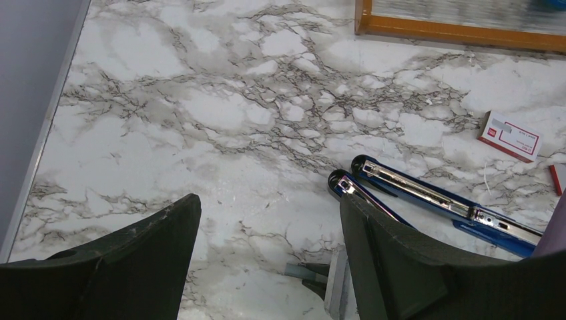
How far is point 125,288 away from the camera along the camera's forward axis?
0.076 metres

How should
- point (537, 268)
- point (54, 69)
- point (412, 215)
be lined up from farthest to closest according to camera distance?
point (54, 69)
point (412, 215)
point (537, 268)

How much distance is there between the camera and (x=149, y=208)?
33.0 centimetres

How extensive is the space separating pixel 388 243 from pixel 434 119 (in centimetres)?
32.7

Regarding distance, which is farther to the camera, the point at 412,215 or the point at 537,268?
the point at 412,215

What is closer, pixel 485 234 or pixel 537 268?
pixel 537 268

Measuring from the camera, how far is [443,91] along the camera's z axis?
0.369 metres

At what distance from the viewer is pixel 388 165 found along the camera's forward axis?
34.7 centimetres

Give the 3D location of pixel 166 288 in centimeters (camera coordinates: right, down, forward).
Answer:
(-4.3, 4.5, 10.3)

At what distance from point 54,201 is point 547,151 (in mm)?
595

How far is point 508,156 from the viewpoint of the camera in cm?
35.3

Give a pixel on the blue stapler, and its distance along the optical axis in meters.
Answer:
(427, 193), 0.314 meters

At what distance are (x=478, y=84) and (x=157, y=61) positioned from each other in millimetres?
416

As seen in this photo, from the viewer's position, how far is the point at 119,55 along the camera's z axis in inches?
14.54

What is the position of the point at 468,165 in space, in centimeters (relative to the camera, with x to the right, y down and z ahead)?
(22.3, 0.3, 34.9)

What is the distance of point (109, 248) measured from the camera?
3.06 inches

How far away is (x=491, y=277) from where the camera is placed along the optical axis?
0.047 m

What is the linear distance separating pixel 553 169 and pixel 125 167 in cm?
50.9
